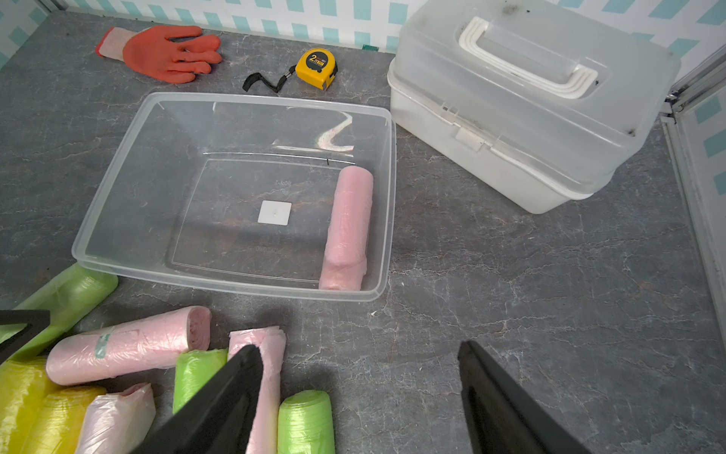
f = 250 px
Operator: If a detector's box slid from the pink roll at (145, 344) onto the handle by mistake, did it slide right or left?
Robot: right
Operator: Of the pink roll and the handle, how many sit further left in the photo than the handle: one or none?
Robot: one
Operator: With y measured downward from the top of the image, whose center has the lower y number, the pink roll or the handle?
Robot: the handle
